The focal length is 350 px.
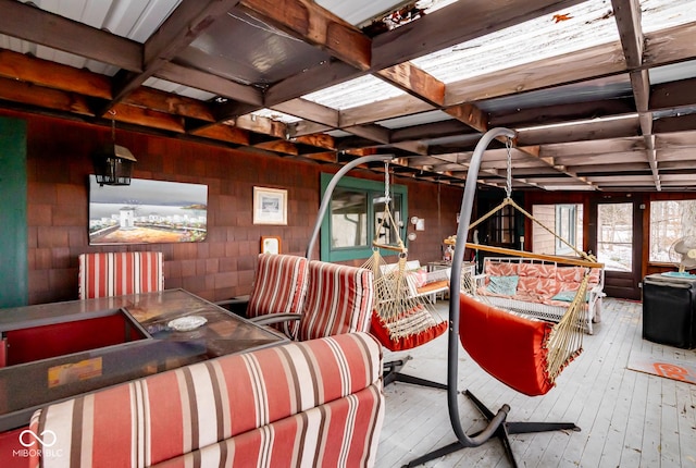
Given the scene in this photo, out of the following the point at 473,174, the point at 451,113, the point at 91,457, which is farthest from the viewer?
the point at 451,113

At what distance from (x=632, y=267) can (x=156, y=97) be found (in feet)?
27.4

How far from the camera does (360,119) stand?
2.78 m

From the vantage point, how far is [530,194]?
784cm

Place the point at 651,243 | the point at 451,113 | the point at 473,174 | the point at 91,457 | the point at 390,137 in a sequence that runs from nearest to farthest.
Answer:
the point at 91,457 → the point at 473,174 → the point at 451,113 → the point at 390,137 → the point at 651,243

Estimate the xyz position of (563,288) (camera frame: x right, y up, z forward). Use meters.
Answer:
(3.35, -0.85, 5.38)

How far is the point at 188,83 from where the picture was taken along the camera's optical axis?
204 cm

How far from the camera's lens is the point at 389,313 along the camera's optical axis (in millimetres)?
3109

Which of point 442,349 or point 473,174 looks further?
point 442,349

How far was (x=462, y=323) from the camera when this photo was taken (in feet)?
8.00

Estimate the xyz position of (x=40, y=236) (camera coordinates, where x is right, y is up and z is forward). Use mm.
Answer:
(-2462, -22, 2781)

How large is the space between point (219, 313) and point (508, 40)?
7.62 ft

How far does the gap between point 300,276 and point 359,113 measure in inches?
55.1

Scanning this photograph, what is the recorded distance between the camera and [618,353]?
3.99m

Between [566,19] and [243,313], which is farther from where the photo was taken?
[243,313]

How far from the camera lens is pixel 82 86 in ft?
7.38

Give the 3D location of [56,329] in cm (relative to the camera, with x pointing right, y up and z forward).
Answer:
(-190, -62, 225)

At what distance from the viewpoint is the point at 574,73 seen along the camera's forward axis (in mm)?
1814

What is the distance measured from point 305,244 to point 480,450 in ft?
10.1

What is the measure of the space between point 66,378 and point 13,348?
1300mm

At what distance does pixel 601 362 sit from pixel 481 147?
124 inches

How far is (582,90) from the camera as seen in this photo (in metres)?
2.30

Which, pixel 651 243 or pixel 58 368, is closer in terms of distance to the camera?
pixel 58 368
